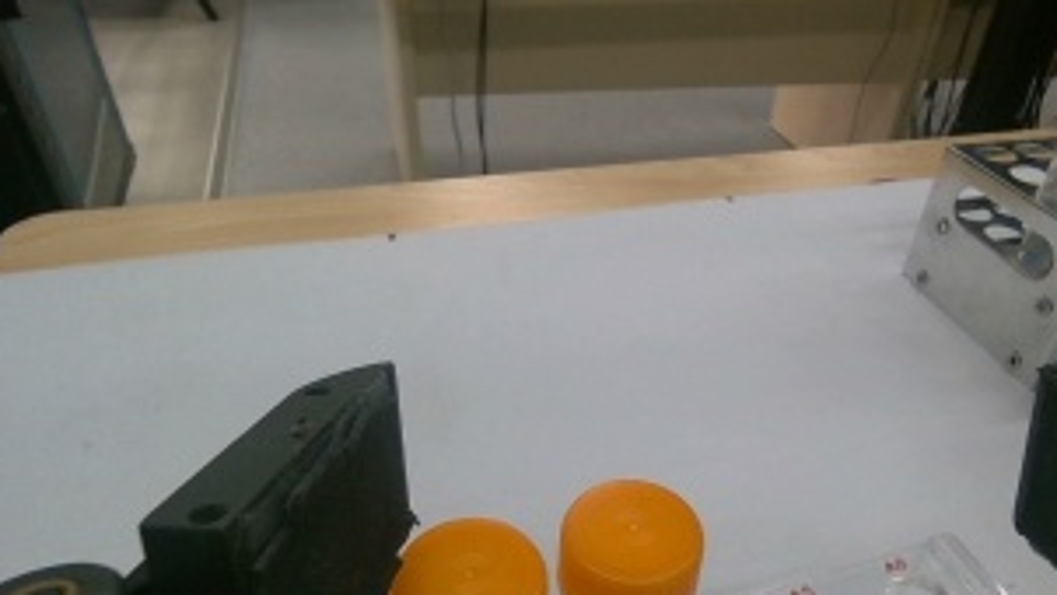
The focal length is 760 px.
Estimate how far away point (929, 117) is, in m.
1.79
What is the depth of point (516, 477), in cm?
27.8
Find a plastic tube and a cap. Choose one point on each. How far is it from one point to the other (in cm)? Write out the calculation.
Plastic tube: at (470, 582), depth ≈ 9.9 cm
Cap: at (631, 526), depth ≈ 10.9 cm
Gap in the image plane ≈ 2.2 cm
Depth gap = 10.9 - 9.9 = 1.0 cm
Straight-line distance = √(gap in the image plane² + depth gap²) = √(2.2² + 1.0²) = 2.4 cm
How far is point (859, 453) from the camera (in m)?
0.30
